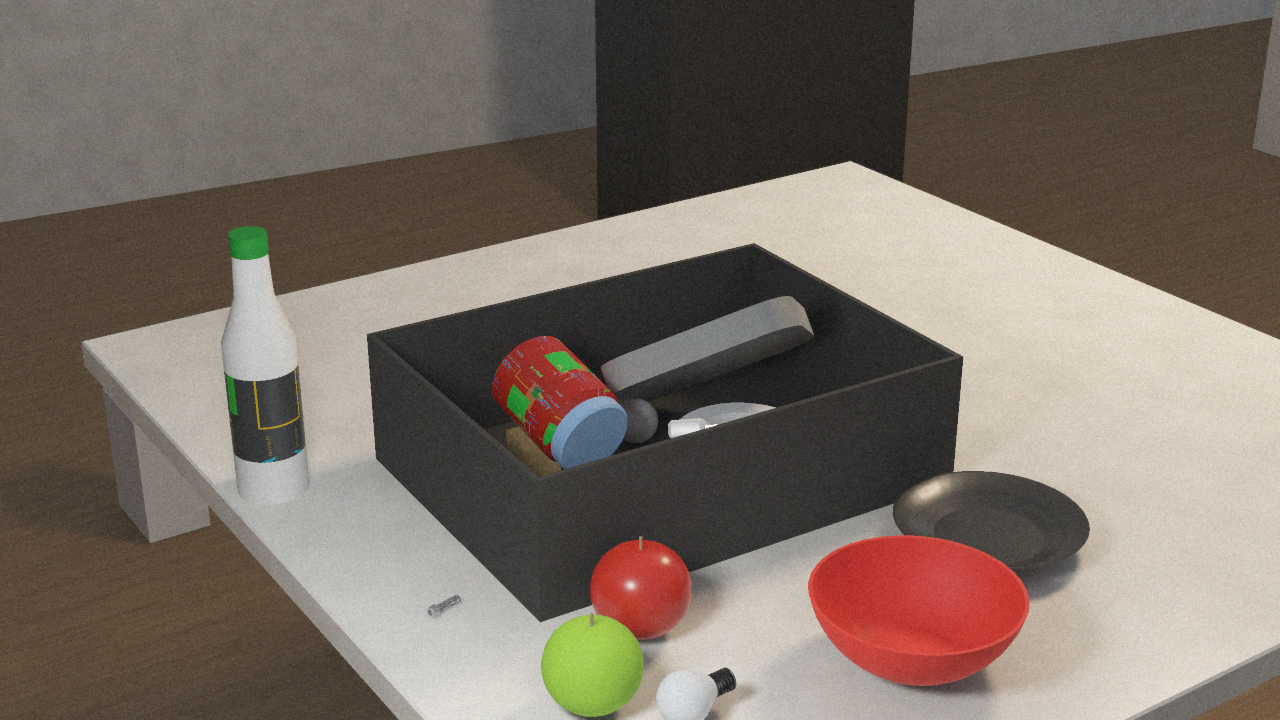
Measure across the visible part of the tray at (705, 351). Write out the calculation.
True size ≈ 17.9 cm
Endpoints: (608, 388), (806, 314)
Size in pixels = √((806 − 608)² + (388 − 314)²) = 211 px
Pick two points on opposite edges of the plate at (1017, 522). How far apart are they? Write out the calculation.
True size ≈ 15.3 cm
Endpoints: (907, 487), (1084, 544)
Size in pixels = √((1084 − 907)² + (544 − 487)²) = 186 px
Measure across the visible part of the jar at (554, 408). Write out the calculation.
True size ≈ 7.4 cm
Endpoints: (528, 435), (591, 372)
Size in pixels = √((591 − 528)² + (435 − 372)²) = 89 px
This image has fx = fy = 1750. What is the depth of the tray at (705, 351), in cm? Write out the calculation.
Depth = focal length × true size / size in pixels = 1750 × 17.9 / 211 = 148.5 cm
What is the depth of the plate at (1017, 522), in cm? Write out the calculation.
Depth = focal length × true size / size in pixels = 1750 × 15.3 / 186 = 144.0 cm
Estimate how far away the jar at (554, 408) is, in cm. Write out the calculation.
Depth = focal length × true size / size in pixels = 1750 × 7.4 / 89 = 145.5 cm
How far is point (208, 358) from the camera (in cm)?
172.1
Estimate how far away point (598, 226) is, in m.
2.048
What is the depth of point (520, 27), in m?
4.395
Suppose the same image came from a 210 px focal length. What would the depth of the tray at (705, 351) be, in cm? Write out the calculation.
Depth = focal length × true size / size in pixels = 210 × 17.9 / 211 = 17.8 cm
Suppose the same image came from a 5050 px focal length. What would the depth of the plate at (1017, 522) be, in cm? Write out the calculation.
Depth = focal length × true size / size in pixels = 5050 × 15.3 / 186 = 415.4 cm
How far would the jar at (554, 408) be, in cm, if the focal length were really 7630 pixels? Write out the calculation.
Depth = focal length × true size / size in pixels = 7630 × 7.4 / 89 = 634.4 cm
